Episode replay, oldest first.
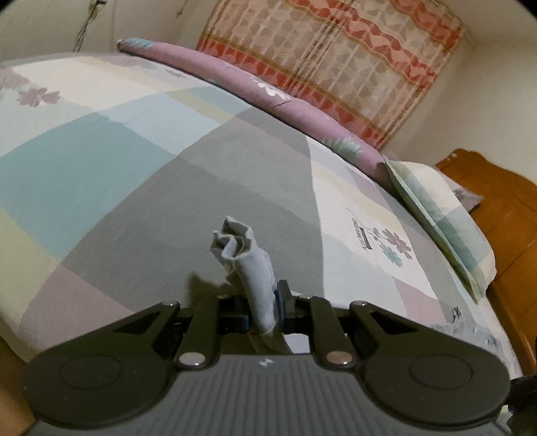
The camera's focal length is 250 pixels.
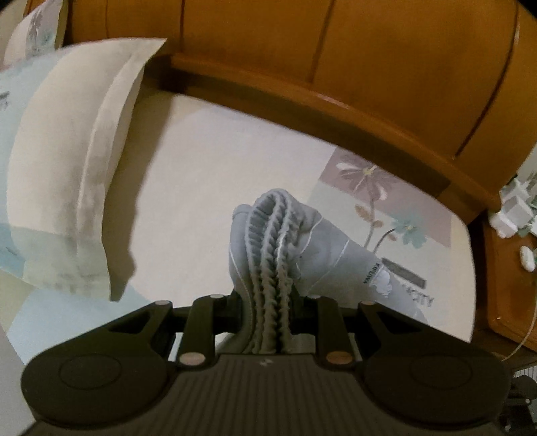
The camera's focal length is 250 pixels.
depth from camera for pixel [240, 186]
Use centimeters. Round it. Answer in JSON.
{"value_cm": 30}
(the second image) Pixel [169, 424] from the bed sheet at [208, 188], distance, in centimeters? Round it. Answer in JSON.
{"value_cm": 27}
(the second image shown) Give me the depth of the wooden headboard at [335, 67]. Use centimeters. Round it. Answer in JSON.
{"value_cm": 30}
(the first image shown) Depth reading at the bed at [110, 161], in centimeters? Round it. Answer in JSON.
{"value_cm": 24}
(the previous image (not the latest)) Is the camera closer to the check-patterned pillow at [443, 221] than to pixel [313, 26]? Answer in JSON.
{"value": true}
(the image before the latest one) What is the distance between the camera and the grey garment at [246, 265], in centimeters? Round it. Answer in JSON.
{"value_cm": 11}
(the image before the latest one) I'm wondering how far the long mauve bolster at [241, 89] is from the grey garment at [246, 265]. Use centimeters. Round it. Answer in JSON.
{"value_cm": 93}
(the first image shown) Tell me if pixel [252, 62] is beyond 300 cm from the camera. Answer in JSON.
{"value": false}
